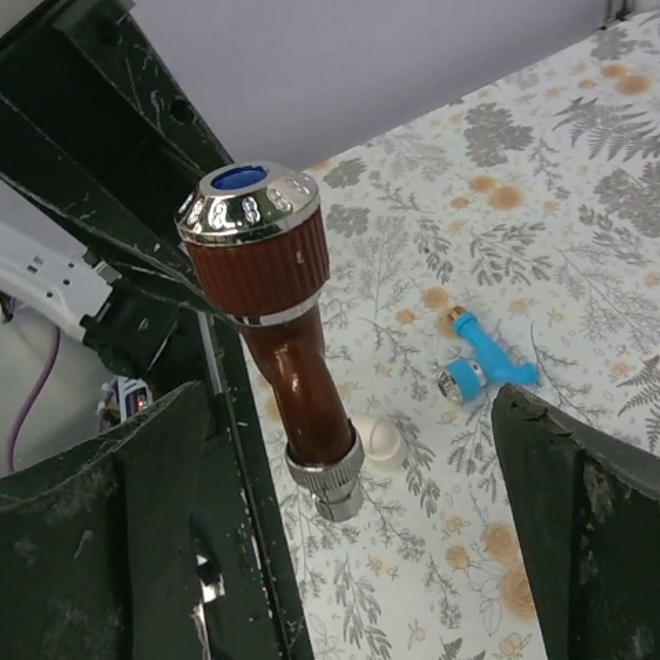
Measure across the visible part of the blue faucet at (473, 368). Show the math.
Real span ≈ 7.1 cm
Edge pixels: (449, 398), (496, 343)
Span in the image = √((496 - 449)² + (398 - 343)²) = 72 px
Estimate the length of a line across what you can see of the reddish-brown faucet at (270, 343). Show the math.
Real span ≈ 9.0 cm
Edge pixels: (240, 165), (294, 479)
Span in the image = √((294 - 240)² + (479 - 165)²) = 319 px
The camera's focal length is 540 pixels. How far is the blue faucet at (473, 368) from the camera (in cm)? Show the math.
Depth = focal length · real span / span in the image = 540 · 7.1 / 72 = 53.2 cm
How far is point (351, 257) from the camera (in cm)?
66.2
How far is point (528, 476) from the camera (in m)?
0.12
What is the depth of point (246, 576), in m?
0.48
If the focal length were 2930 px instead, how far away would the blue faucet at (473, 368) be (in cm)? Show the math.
Depth = focal length · real span / span in the image = 2930 · 7.1 / 72 = 288.9 cm
